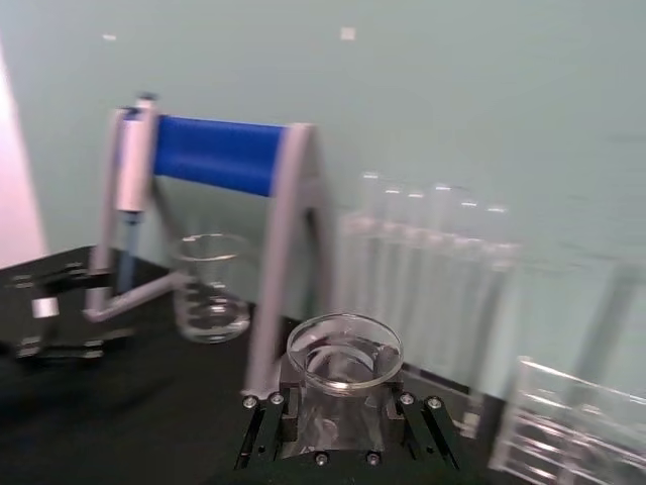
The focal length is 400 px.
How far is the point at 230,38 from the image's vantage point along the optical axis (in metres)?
0.486

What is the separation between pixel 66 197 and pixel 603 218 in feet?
2.997

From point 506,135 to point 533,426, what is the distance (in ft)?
0.891

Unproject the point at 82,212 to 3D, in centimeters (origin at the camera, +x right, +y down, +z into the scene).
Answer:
(-48.4, -6.1, 80.3)

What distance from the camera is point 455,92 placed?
363 mm

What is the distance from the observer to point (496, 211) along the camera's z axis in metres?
0.318

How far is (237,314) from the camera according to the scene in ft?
1.707

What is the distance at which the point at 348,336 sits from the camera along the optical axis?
0.165 m

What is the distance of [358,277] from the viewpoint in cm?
42.1

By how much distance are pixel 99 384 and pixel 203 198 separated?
0.956 feet

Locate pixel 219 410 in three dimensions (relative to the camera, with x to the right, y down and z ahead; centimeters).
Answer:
(-10.0, 16.6, 39.2)

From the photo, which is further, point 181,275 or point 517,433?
point 181,275

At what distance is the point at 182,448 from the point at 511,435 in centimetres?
29.9

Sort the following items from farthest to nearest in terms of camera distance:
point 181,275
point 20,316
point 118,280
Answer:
1. point 118,280
2. point 181,275
3. point 20,316

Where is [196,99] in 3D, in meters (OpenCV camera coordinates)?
(-0.171, -0.198, 0.546)

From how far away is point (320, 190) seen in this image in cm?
40.2

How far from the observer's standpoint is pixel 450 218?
0.352 meters

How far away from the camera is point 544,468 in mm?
338

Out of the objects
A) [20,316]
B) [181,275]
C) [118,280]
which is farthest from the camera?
[118,280]

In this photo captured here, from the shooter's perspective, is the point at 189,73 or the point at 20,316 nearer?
the point at 20,316

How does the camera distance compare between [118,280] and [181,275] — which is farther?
[118,280]

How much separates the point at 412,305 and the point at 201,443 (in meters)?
0.255

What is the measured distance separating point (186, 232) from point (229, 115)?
221 mm
